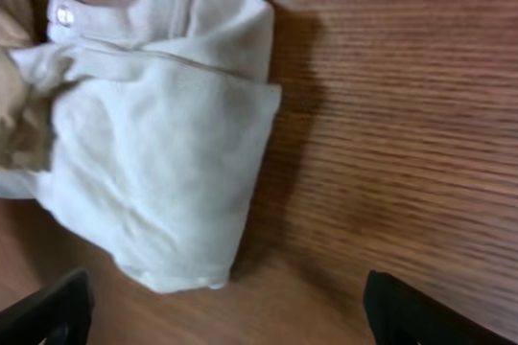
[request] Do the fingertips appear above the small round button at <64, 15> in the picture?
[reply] No
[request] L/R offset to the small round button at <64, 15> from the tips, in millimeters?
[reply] 70 mm left
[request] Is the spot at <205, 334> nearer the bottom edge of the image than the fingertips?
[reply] Yes
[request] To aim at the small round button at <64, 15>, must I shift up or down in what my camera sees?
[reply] Up
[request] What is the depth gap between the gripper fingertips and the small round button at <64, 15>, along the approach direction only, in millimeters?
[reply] Approximately 68 mm
